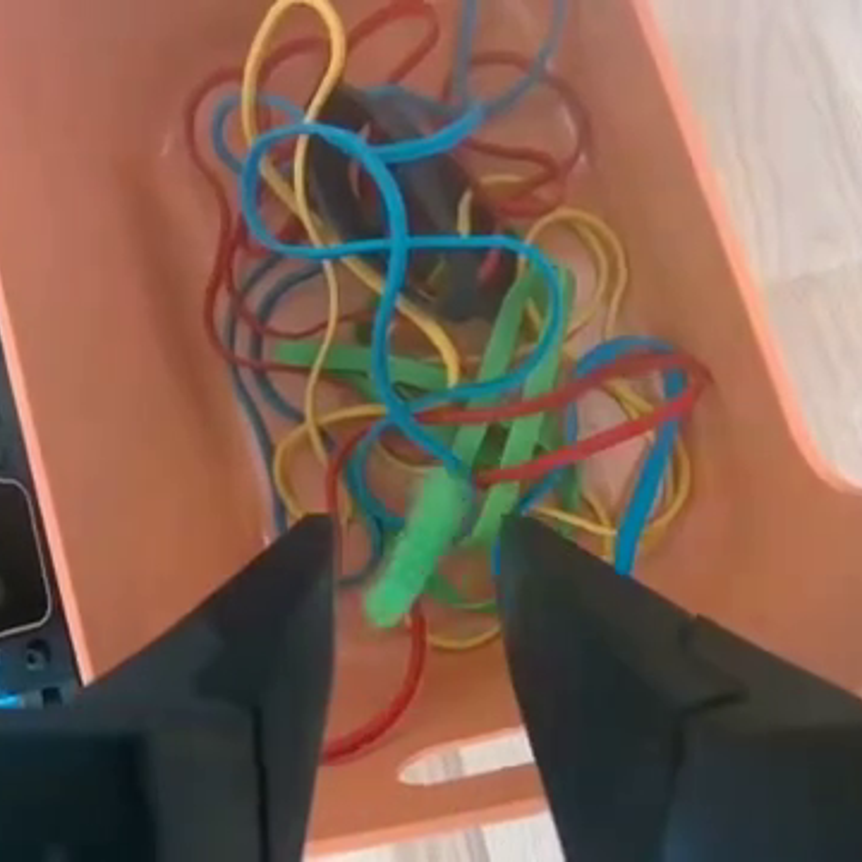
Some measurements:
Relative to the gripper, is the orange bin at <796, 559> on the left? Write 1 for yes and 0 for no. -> 0
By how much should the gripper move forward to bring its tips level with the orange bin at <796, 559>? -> Around 33 mm forward.
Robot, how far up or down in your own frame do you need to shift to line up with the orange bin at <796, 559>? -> Moving 19 mm down aligns it.
